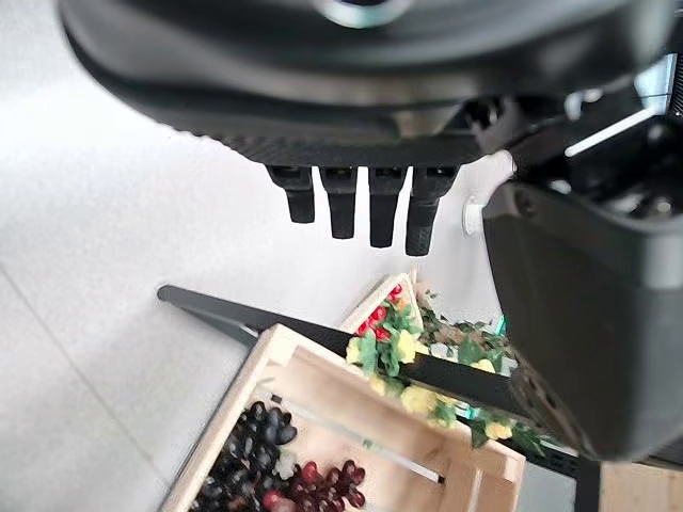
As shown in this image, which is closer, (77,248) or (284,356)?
(284,356)

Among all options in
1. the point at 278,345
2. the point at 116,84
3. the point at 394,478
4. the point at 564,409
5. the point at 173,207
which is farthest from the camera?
the point at 173,207

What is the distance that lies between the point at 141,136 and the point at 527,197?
27.18 inches

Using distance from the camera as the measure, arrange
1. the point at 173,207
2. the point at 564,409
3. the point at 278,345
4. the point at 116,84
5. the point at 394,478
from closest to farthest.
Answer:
1. the point at 116,84
2. the point at 564,409
3. the point at 278,345
4. the point at 394,478
5. the point at 173,207

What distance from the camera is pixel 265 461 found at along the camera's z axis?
1.092ft

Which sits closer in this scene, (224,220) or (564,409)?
(564,409)

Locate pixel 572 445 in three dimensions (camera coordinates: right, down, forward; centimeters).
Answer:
(5.9, 4.9, 8.9)

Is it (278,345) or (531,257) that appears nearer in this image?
(531,257)

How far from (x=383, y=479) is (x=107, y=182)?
0.627m

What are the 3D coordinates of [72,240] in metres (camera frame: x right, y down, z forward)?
(-0.450, -0.040, 0.506)

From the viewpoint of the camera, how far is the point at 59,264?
0.495 metres

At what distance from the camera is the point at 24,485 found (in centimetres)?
47.3

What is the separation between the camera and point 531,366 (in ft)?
0.285

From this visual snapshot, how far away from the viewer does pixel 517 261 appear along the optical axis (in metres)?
0.075

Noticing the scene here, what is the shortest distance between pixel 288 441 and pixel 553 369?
35.7 centimetres

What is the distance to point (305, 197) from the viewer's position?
14.3cm

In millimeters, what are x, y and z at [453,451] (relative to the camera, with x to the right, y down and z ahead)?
(132, 260, 454)

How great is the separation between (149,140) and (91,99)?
9.5 centimetres

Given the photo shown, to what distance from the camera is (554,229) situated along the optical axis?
0.204 feet

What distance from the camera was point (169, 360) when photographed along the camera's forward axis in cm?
63.7

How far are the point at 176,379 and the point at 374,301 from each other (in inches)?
23.98

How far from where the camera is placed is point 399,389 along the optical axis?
320mm

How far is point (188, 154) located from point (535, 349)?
715 millimetres
